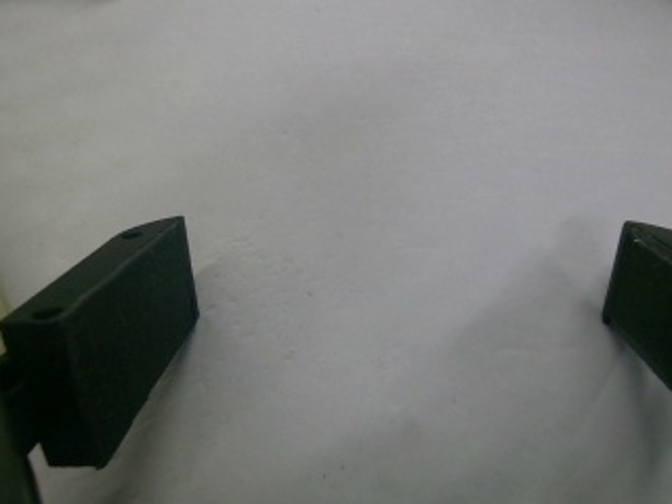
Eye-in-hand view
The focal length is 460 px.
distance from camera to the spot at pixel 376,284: 10.1 cm.
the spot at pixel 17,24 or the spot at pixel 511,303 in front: The spot at pixel 511,303.
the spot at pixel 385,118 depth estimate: 12.1 cm.
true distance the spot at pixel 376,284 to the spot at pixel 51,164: 8.6 cm.
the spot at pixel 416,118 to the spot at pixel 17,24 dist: 12.0 cm.
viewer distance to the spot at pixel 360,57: 13.0 cm.
